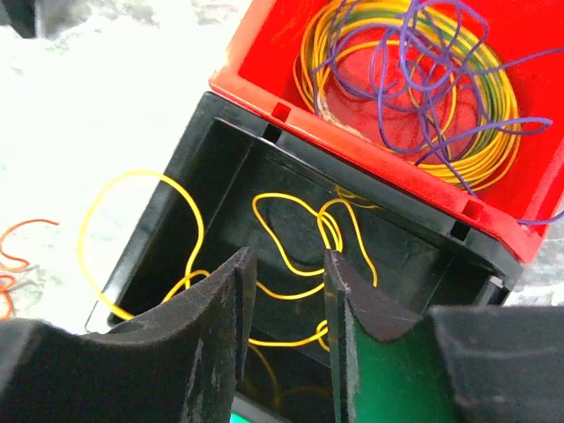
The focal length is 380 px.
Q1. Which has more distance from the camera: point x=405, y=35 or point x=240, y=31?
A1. Point x=405, y=35, I'd say.

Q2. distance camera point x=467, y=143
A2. 223 millimeters, roughly.

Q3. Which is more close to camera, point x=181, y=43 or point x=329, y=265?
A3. It's point x=329, y=265.

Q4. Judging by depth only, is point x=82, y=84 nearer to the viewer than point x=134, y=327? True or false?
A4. False.

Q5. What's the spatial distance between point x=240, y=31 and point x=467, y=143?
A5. About 147 millimeters apart.

